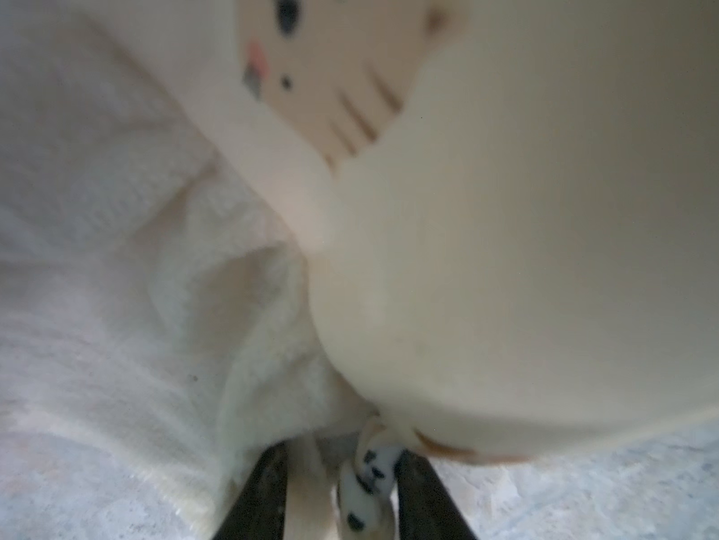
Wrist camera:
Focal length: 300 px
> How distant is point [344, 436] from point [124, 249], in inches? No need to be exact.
About 3 inches
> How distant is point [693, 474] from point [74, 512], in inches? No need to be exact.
About 8 inches
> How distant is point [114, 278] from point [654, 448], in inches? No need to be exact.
About 7 inches
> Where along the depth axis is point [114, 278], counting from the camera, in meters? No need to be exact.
About 0.08 meters
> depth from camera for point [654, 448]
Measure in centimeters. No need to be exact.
About 11 centimeters
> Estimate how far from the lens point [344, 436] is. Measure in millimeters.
About 92 millimeters
